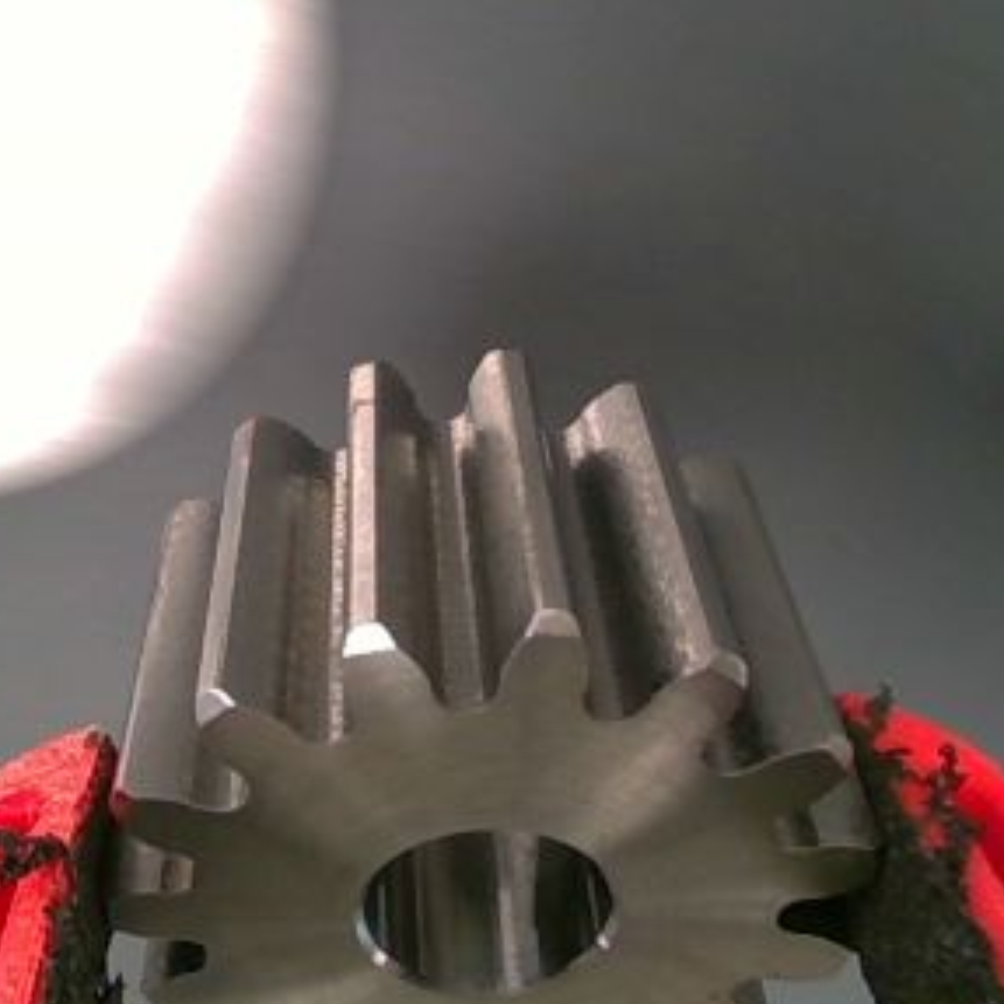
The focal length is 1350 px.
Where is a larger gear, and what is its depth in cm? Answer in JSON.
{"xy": [488, 781], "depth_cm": 7.9}
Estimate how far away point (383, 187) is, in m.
0.177
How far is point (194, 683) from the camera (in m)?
0.086
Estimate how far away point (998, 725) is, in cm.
21.9
